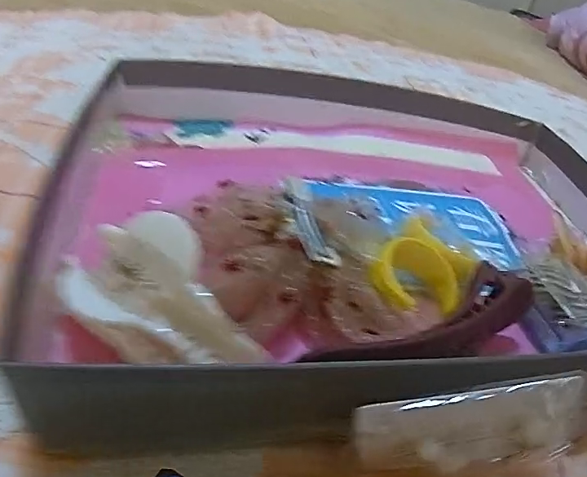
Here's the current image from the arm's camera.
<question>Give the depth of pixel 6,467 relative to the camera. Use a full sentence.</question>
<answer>Along the camera's viewing axis, pixel 6,467 is 4.5 inches out.</answer>
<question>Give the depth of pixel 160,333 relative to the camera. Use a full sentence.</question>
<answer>Along the camera's viewing axis, pixel 160,333 is 4.9 inches out.</answer>
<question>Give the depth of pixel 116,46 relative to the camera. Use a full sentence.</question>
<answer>Along the camera's viewing axis, pixel 116,46 is 16.1 inches out.</answer>
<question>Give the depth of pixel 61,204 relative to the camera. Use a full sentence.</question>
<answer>Along the camera's viewing axis, pixel 61,204 is 7.0 inches out.</answer>
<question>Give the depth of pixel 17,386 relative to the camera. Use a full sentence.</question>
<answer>Along the camera's viewing axis, pixel 17,386 is 4.1 inches out.</answer>
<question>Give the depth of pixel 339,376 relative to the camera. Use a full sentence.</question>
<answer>Along the camera's viewing axis, pixel 339,376 is 4.7 inches out.</answer>
